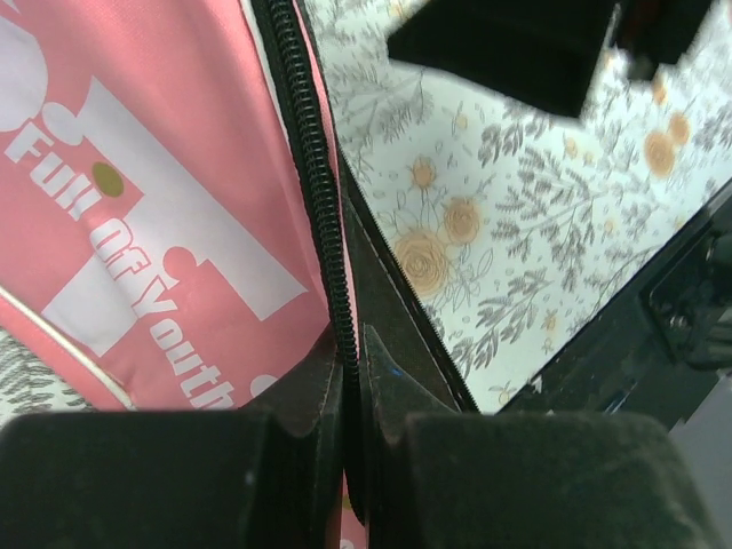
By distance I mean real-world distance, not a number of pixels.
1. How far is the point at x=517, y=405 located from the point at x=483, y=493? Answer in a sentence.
The point at x=517, y=405 and the point at x=483, y=493 are 11.3 inches apart.
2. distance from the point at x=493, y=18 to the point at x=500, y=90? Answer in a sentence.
The segment joining the point at x=493, y=18 and the point at x=500, y=90 has a length of 0.9 inches.
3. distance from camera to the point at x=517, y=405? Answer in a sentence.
As far as I can tell, the point at x=517, y=405 is 11.5 inches from the camera.
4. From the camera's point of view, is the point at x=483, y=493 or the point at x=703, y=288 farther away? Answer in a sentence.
From the camera's viewpoint, the farther of the point at x=703, y=288 and the point at x=483, y=493 is the point at x=703, y=288.
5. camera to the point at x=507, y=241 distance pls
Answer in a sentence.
From the lens, the point at x=507, y=241 is about 11.6 inches away.
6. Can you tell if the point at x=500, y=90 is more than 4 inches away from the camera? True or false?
True.
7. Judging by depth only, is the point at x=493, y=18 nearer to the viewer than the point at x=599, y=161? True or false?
True.
